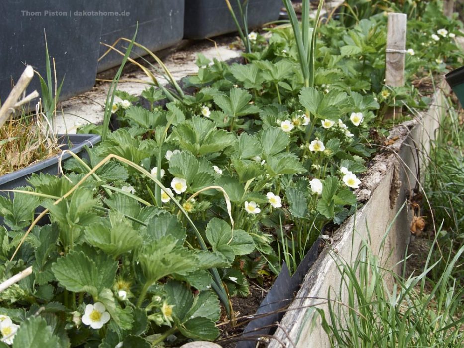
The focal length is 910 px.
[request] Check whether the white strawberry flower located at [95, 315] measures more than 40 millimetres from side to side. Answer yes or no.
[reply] no
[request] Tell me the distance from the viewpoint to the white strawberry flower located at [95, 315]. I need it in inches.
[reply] 39.0
